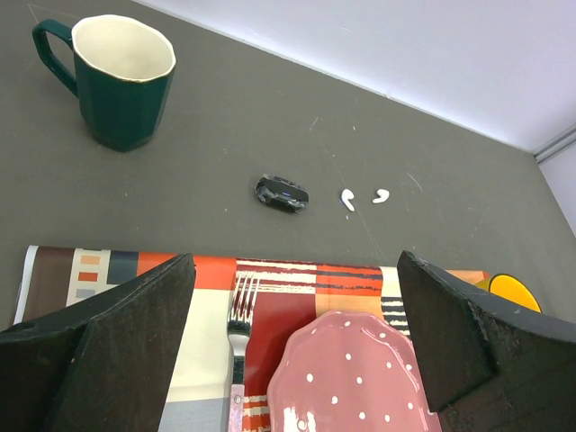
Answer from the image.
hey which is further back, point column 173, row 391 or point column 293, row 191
point column 293, row 191

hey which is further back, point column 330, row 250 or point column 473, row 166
point column 473, row 166

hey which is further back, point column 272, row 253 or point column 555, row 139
point column 555, row 139

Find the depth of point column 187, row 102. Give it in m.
approx. 0.460 metres

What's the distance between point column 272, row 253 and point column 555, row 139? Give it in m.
approx. 0.843 metres

